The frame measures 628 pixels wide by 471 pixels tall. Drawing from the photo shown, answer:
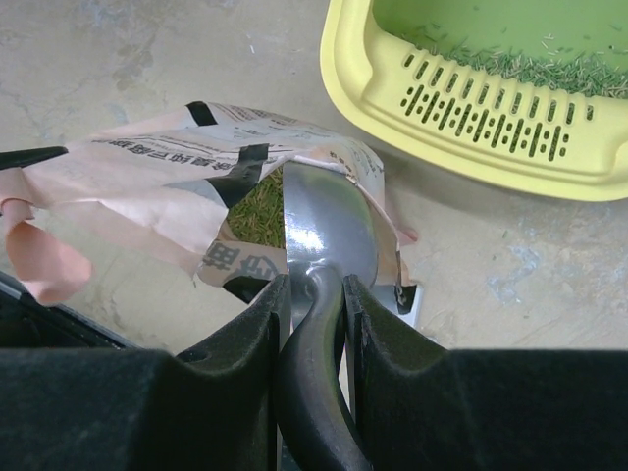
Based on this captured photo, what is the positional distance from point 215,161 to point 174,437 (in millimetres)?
177

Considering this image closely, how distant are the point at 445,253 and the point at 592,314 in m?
0.144

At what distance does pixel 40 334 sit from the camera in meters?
0.501

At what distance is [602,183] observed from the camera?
0.267 meters

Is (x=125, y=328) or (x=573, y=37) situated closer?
(x=573, y=37)

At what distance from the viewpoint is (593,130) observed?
10.36 inches

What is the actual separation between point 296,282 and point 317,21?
0.336 meters

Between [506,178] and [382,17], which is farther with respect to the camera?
[382,17]

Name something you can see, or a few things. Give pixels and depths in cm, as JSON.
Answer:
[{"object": "grey scoop", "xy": [329, 221], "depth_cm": 16.0}]

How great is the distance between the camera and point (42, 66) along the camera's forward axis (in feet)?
1.535

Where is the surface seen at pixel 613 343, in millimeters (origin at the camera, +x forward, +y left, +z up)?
(355, -273, -96)

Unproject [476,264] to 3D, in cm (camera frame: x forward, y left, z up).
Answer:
(37.6, -15.2, -2.3)

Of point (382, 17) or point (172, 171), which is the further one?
point (382, 17)

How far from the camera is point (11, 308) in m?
0.502

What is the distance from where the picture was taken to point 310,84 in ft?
1.294

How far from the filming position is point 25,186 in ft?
0.546

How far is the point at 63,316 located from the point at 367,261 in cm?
50.3

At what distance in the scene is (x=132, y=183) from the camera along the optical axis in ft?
0.566
